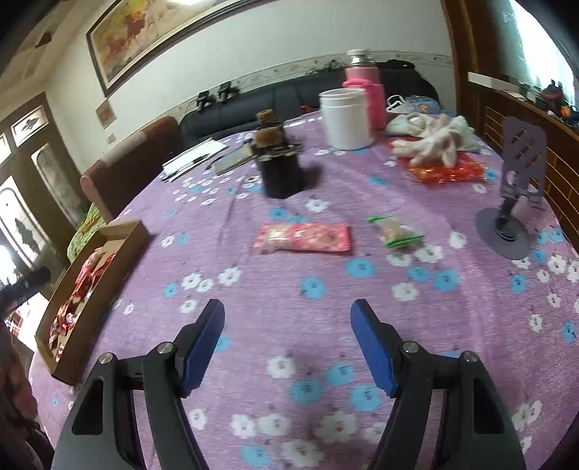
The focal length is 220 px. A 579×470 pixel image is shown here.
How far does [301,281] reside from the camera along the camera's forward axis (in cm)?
19.8

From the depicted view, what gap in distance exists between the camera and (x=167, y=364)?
0.203 feet

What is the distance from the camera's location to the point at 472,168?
210mm

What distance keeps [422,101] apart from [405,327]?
111.9cm

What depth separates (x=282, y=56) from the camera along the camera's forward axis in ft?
3.764

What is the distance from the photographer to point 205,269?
24.1 cm

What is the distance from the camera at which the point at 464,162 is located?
0.233m

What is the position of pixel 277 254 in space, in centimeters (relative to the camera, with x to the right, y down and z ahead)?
(-1.1, 1.2, 22.8)

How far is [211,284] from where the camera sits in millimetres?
222

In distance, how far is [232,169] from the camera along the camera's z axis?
1.435 ft

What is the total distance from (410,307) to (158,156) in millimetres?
1814

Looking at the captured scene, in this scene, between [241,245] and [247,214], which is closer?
[241,245]

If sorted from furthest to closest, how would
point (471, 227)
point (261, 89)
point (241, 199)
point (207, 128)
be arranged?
point (207, 128)
point (261, 89)
point (241, 199)
point (471, 227)

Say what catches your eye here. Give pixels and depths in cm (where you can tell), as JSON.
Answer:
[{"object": "brown armchair", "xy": [130, 159], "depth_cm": 117.4}, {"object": "white wall", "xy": [231, 54]}, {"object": "framed painting", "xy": [144, 32]}, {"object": "black sofa", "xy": [289, 94], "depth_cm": 116.5}]

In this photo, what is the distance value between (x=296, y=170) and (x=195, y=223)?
0.167 meters

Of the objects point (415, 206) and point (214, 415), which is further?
point (415, 206)

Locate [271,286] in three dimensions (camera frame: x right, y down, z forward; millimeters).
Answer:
(-16, 40, 202)

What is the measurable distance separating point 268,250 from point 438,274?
17.0 centimetres
